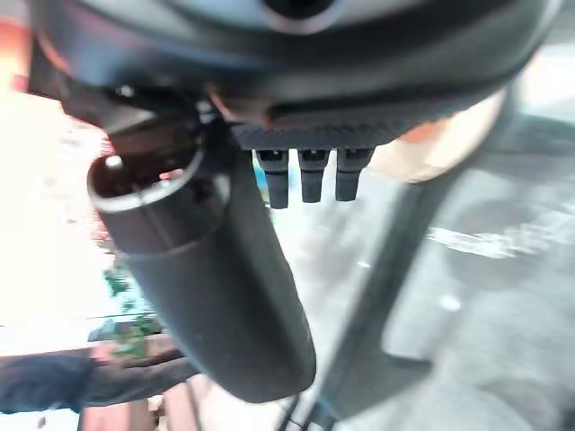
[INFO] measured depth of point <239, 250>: 6 centimeters
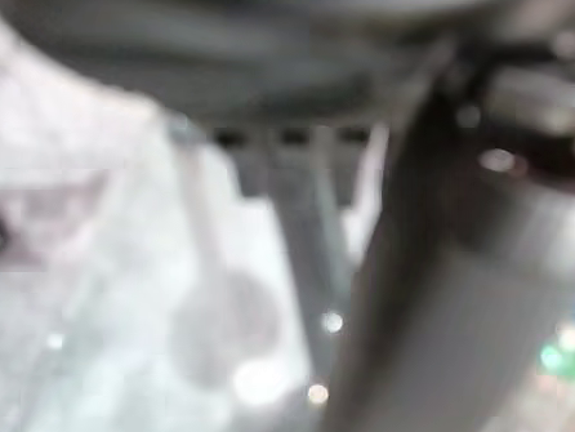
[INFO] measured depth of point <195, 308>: 31 centimeters
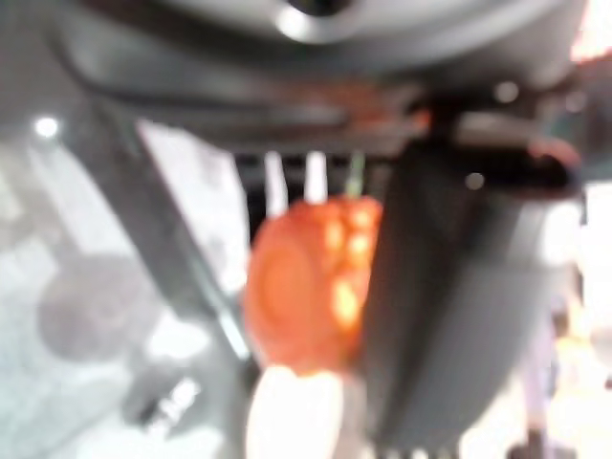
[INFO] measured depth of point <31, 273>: 22 centimeters
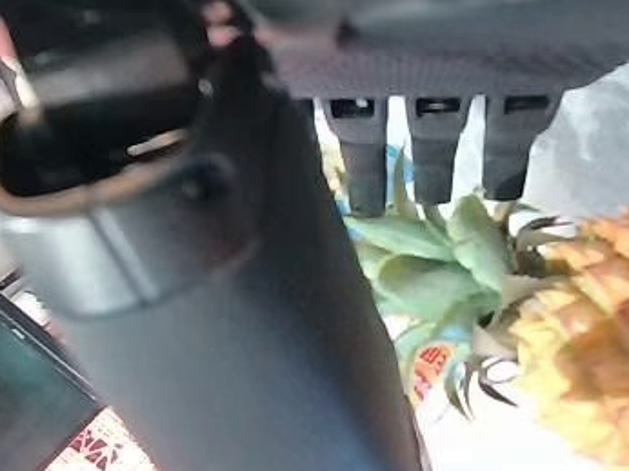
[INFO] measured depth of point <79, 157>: 6 centimeters
